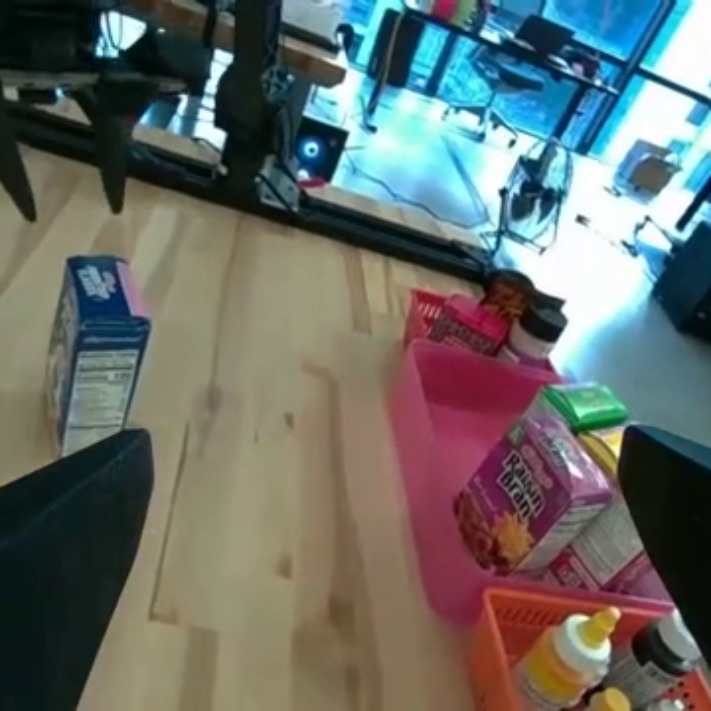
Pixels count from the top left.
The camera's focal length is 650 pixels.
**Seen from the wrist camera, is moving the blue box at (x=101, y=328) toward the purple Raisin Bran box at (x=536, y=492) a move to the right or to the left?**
Right.

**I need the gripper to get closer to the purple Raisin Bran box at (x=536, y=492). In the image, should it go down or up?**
Down.

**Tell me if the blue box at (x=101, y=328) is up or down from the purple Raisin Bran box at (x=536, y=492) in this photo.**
Up.

